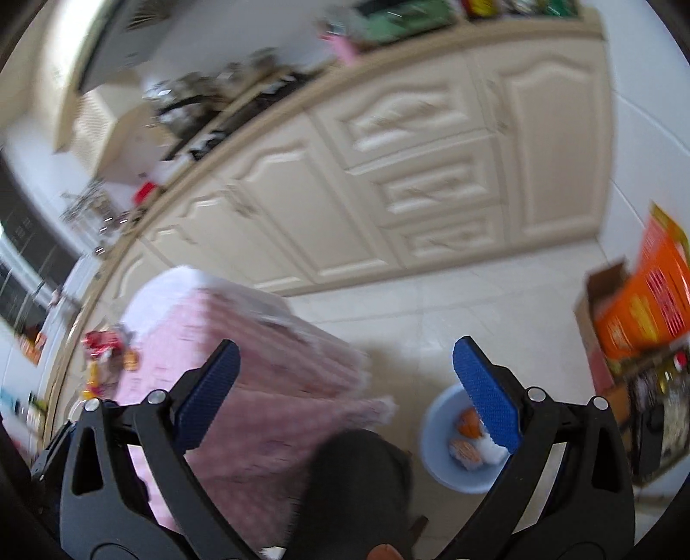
pixel (211, 402) depth value ... 7.9 centimetres
pixel (558, 304) depth value ... 67.6 centimetres
pixel (272, 175) depth value ... 75.2 centimetres
pixel (416, 127) depth value ... 56.9 centimetres
pixel (367, 312) depth value ... 105.8 centimetres
pixel (406, 141) depth value ... 60.4 centimetres
